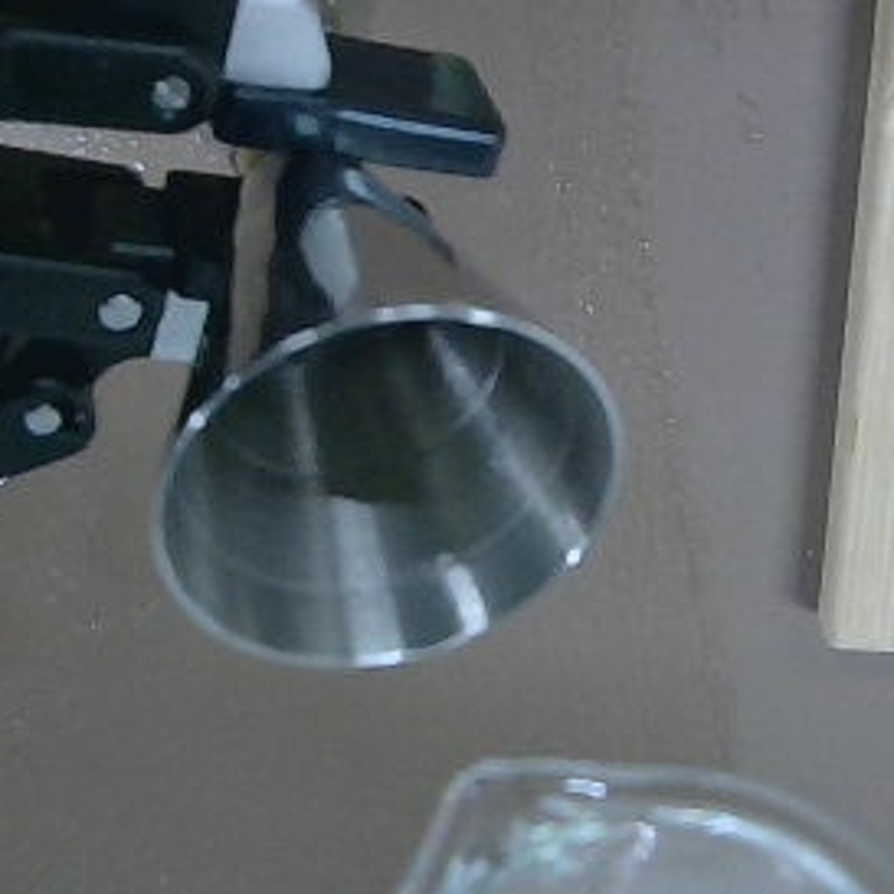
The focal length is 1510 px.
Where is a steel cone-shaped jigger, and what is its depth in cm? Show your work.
Position in the image: (388, 476)
Endpoints: (340, 666), (453, 249)
Size in the image = sqrt((453 - 340)^2 + (666 - 249)^2) = 432 px
Real size ≈ 4.9 cm
Depth = focal length * real size / size in the image = 1510 * 4.9 / 432 = 17.1 cm
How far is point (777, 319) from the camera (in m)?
0.388
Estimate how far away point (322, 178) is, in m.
0.189
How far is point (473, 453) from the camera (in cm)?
18.0
